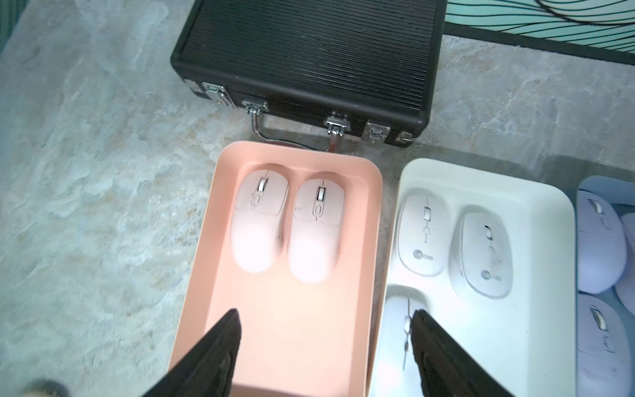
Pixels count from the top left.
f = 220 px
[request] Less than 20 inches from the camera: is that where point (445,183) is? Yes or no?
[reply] Yes.
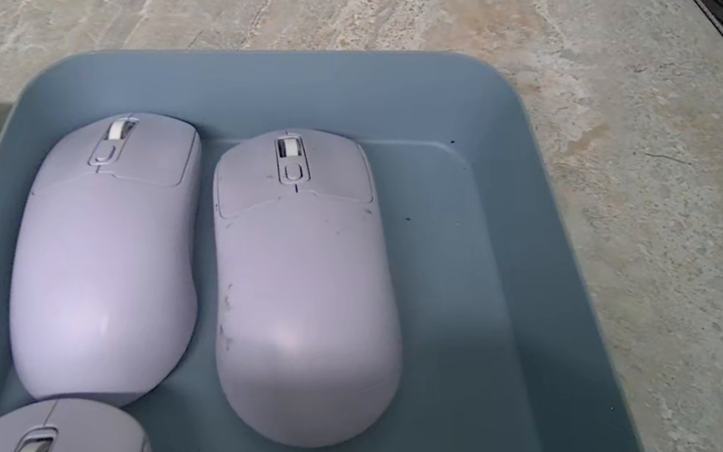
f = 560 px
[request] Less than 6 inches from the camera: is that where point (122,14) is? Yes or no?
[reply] No.
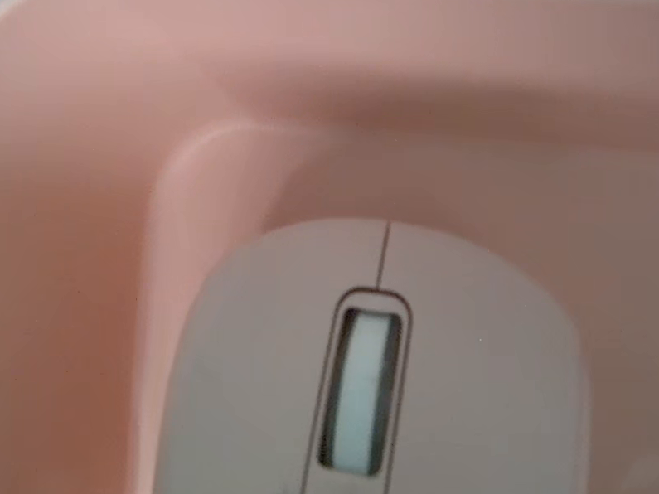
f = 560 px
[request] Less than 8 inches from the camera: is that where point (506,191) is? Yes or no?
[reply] Yes.
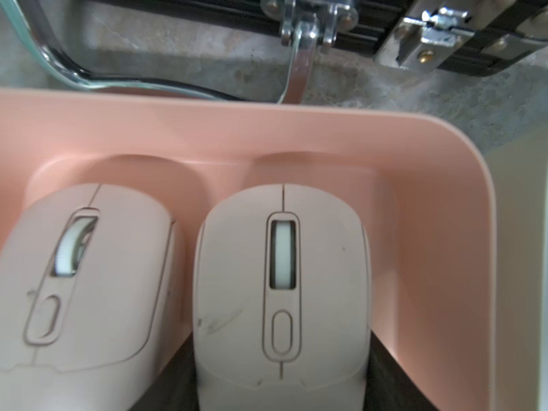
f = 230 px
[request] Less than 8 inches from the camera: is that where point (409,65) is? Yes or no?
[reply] Yes.
